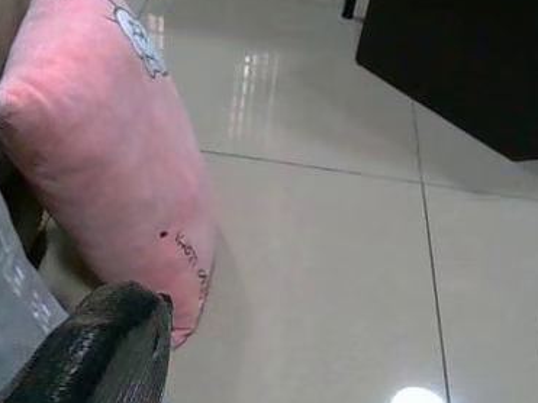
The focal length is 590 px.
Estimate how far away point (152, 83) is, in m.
0.58
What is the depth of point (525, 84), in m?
0.93
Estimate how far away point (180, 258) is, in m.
0.65
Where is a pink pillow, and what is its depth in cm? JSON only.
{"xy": [90, 119], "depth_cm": 48.9}
